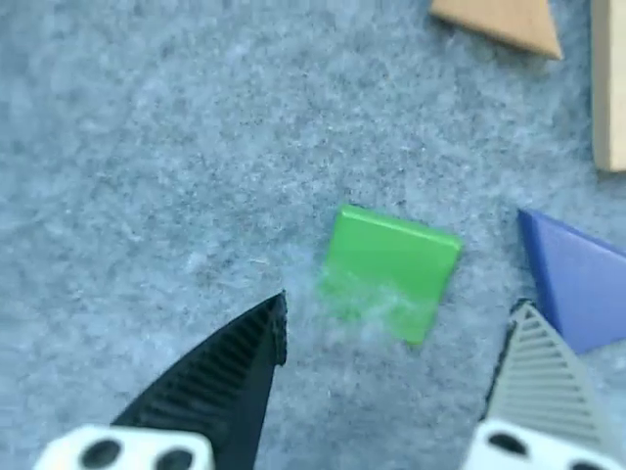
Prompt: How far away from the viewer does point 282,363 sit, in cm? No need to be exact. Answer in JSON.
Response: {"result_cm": 12}

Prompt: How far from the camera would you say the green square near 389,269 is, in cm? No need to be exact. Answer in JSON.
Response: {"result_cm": 12}

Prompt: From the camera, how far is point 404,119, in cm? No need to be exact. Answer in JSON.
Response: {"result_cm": 12}

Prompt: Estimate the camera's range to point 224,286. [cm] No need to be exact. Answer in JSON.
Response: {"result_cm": 14}

